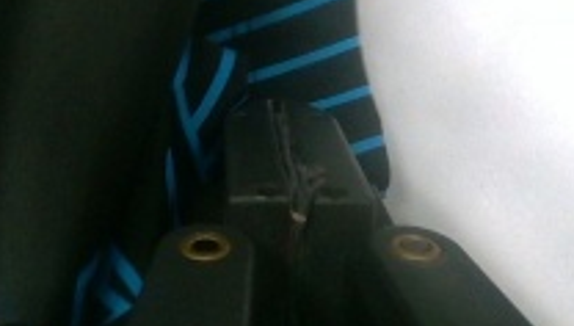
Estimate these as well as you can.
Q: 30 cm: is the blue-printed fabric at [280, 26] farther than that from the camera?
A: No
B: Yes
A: A: No
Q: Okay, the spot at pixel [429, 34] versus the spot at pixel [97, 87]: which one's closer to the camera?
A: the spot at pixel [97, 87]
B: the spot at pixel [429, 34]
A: A: the spot at pixel [97, 87]
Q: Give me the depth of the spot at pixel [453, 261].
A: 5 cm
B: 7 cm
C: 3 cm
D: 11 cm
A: B: 7 cm
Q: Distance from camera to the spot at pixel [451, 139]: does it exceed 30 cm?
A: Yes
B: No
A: B: No
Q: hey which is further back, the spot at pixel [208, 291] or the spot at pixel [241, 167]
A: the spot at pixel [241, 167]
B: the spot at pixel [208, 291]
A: A: the spot at pixel [241, 167]
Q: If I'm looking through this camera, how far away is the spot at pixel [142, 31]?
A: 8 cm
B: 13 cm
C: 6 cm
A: A: 8 cm
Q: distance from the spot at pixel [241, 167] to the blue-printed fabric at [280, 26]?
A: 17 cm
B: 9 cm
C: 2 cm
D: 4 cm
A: D: 4 cm
